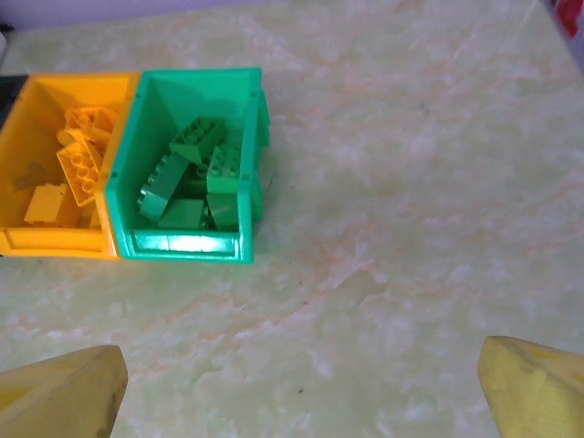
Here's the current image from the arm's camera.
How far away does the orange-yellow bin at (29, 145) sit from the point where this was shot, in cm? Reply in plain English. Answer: Somewhere near 35.0 cm.
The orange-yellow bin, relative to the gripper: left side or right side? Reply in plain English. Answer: Confirmed: left.
